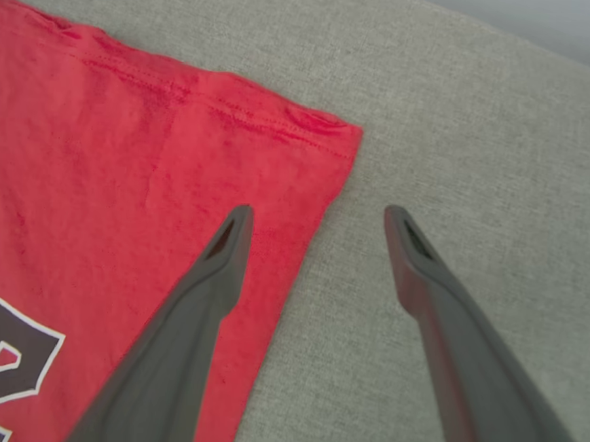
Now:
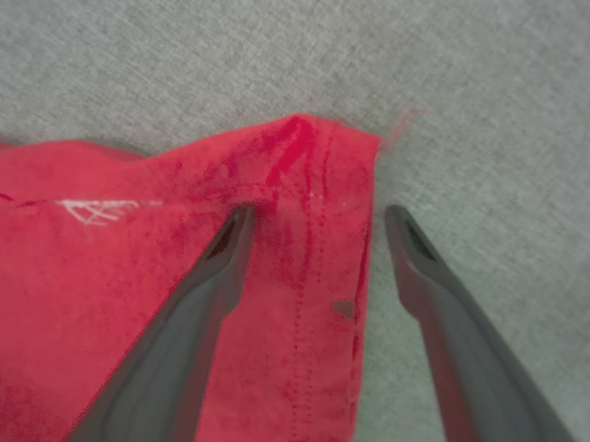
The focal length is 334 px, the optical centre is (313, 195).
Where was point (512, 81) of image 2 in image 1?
[311, 308]
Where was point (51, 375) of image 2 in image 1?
out of view
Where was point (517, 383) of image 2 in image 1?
on the gripper
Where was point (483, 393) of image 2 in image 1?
on the gripper
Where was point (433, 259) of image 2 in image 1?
on the gripper
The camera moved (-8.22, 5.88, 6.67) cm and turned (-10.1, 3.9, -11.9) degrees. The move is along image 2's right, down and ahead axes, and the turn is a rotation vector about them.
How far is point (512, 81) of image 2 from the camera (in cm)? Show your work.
In image 1: (311, 308)
Lens distortion: small
Without the rotation = (311, 308) rotated by (10.1, -3.9, 11.9) degrees = (272, 241)
Disparity in x = 272 − 512 = -240 px
Pixels from centre = 272 − 313 = -41 px
Depth = (focal length × move right − pixels from centre × move ahead) ÷ disparity = (334 × (-8.22) − (-41) × 6.67) ÷ (-240) = (-2745.48 − (-273.47)) ÷ (-240) = -2472.01 ÷ (-240) = 10.3 cm
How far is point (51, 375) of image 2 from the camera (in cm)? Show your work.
In image 1: out of view, so can't triangulate
Depth by eye ≈ 10.3 cm
